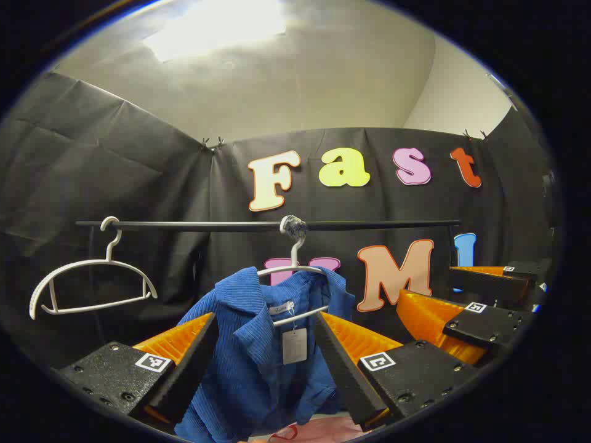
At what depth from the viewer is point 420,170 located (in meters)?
0.761

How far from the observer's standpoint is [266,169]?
35.46 inches

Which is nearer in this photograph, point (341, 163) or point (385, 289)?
point (385, 289)

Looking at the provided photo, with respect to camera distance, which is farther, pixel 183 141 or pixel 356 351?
pixel 183 141

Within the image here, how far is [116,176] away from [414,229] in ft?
3.813

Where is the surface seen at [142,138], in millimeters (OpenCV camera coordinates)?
(-612, -403, 559)

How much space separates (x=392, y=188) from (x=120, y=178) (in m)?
1.078

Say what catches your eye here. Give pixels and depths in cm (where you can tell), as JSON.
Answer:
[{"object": "black rail", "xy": [266, 226], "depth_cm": 29.2}, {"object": "white hanger", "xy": [295, 267]}, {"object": "paper tag", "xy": [295, 344]}]

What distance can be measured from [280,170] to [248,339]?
0.841 m

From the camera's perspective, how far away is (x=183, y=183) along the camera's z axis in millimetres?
796

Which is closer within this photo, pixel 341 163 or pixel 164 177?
pixel 164 177

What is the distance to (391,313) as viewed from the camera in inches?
25.80

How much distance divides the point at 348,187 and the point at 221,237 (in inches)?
24.07

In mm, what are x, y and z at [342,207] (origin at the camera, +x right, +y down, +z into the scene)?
(195, -64, 793)

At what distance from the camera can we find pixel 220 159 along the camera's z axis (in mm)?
990

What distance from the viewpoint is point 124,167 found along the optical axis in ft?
1.618

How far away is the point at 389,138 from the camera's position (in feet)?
2.744

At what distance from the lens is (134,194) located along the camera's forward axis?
54.4 centimetres
